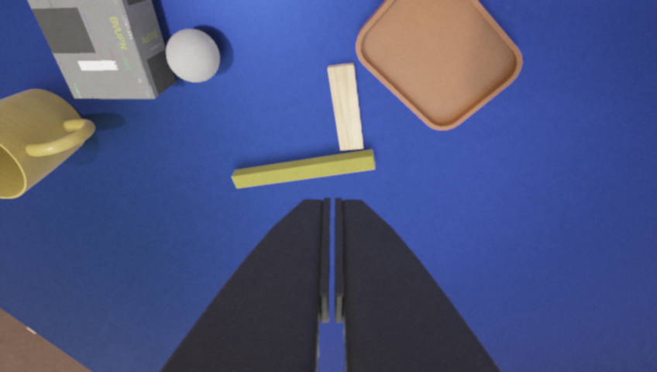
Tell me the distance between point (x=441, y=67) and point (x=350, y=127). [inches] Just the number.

4

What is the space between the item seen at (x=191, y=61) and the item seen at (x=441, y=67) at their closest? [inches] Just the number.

4

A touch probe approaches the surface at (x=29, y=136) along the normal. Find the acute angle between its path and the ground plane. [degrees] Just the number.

1

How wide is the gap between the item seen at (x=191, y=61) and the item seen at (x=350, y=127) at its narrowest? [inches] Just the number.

3

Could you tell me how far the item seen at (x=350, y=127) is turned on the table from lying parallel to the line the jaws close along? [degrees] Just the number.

81

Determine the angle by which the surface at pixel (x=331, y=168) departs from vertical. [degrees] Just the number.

90

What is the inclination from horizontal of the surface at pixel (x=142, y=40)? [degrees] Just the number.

90

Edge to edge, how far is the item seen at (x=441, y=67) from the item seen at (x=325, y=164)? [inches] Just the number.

2

